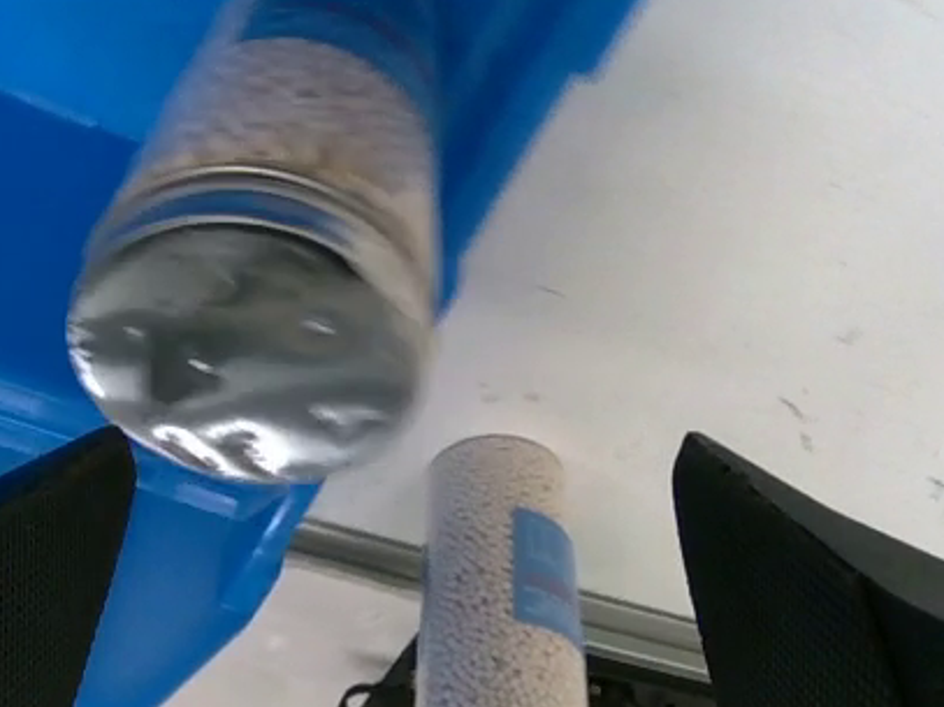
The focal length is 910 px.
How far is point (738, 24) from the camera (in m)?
0.259
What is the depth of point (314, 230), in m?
0.133
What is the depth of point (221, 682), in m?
0.496
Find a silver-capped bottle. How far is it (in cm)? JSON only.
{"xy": [249, 323], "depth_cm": 13.8}
